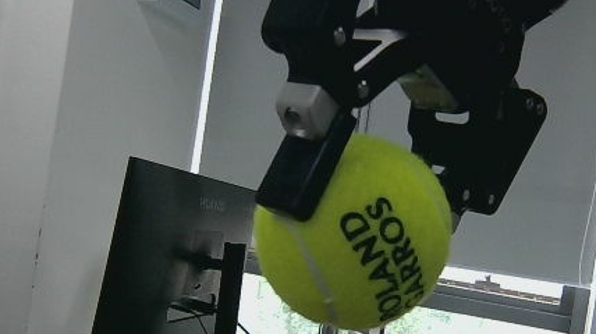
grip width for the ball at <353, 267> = 6.7 cm
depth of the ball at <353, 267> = 20.8 cm
